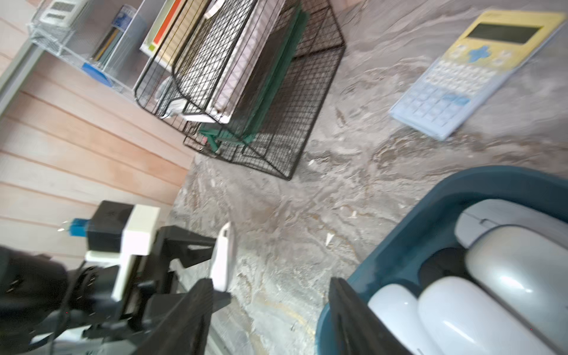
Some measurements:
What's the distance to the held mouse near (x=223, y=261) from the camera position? 204 mm.
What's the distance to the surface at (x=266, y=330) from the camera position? 312 mm.
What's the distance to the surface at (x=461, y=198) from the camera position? 203 mm.
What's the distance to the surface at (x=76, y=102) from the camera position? 532 mm.
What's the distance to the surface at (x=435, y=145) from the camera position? 253 mm.
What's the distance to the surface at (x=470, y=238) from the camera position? 194 mm.
